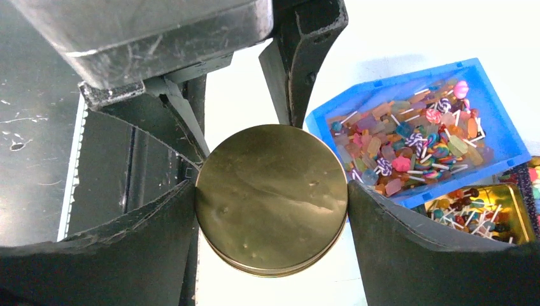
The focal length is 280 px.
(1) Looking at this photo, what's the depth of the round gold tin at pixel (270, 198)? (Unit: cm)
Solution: 14.1 cm
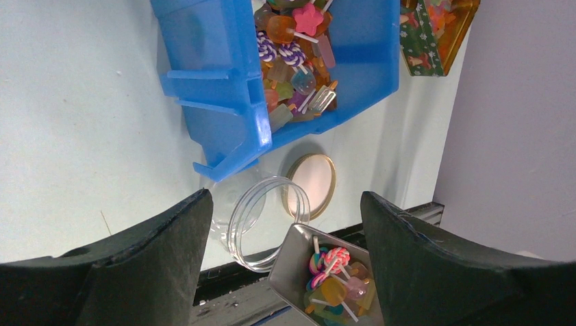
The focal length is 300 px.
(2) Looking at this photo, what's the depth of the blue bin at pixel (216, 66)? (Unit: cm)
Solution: 16.2 cm
